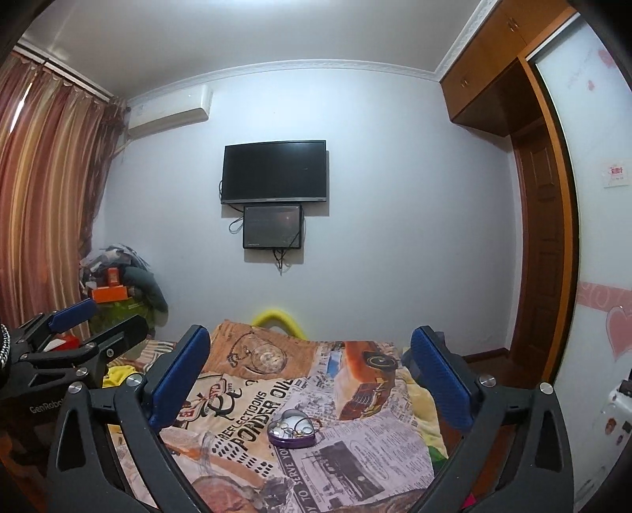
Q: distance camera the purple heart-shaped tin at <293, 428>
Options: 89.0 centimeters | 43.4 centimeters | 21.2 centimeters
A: 43.4 centimeters
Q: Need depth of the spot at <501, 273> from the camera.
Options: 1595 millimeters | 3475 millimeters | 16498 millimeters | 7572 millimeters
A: 1595 millimeters
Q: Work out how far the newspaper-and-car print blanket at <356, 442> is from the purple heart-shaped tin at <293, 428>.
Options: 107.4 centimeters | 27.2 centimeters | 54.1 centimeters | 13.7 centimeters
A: 13.7 centimeters
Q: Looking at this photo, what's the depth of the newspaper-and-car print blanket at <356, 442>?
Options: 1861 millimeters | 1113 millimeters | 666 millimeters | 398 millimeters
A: 398 millimeters
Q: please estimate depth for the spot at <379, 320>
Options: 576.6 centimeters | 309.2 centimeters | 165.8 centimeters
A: 165.8 centimeters
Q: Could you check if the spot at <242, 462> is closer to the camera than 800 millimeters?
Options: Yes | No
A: Yes
